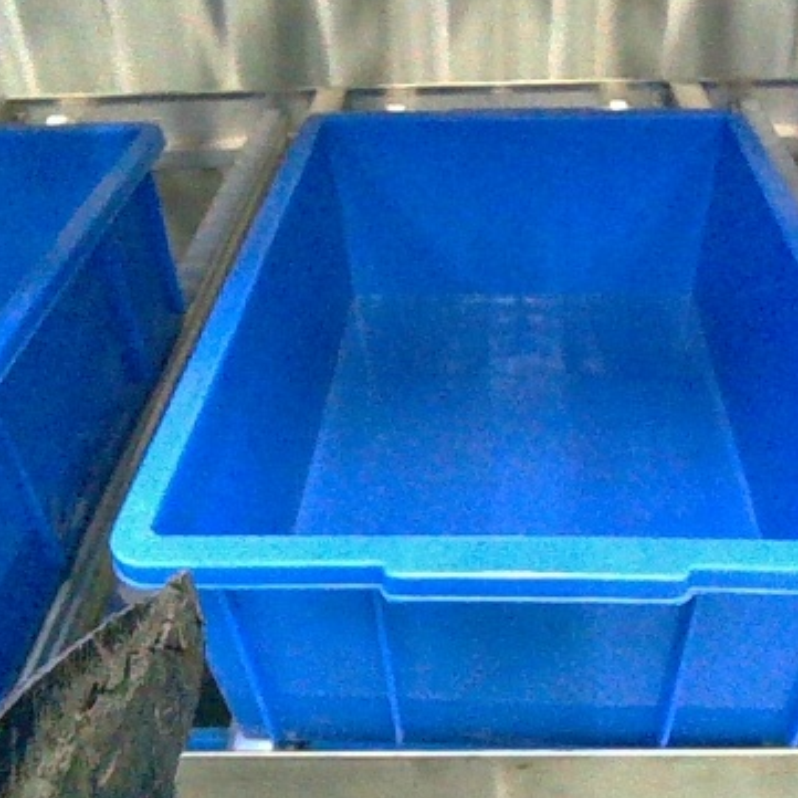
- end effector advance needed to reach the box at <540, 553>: 20.1 cm.
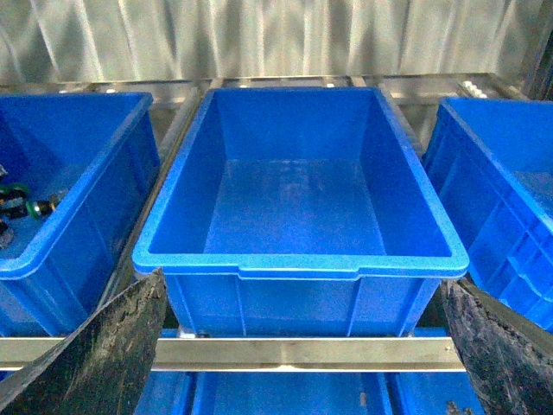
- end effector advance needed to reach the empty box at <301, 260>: 20.1 cm.
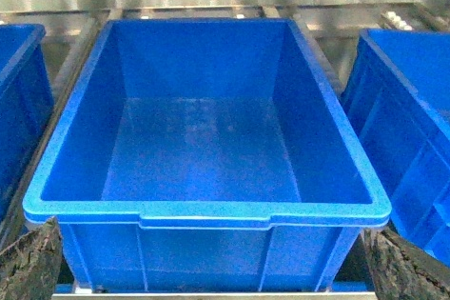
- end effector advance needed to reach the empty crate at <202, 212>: 19.6 cm.
